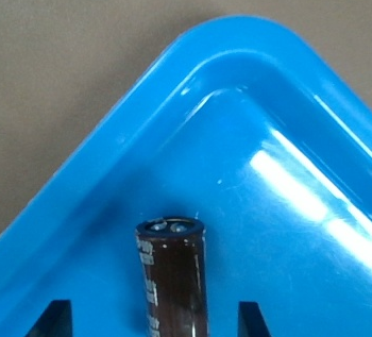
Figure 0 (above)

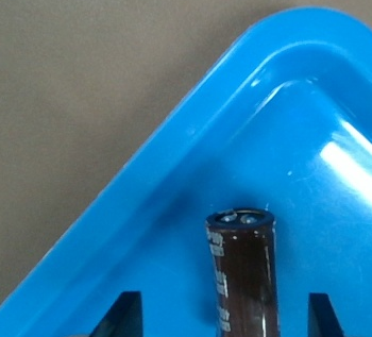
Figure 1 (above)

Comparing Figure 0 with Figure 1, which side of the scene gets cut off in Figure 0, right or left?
left
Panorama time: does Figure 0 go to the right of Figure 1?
yes
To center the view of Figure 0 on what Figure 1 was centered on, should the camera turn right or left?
left
